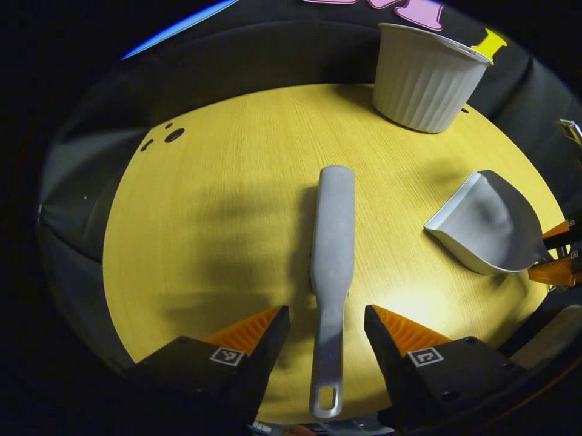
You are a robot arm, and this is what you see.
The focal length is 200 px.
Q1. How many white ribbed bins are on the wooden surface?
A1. There is one white ribbed bin.

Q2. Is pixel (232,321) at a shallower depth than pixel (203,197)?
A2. yes

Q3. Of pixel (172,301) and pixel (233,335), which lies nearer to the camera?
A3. pixel (233,335)

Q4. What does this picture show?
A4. A gray brush-like tool with a long handle lies on a yellowish wooden surface between black and orange gripper fingers, with a gray dustpan held by another gripper on the right and a white ribbed bin behind it.

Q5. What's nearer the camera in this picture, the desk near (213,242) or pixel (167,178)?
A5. the desk near (213,242)

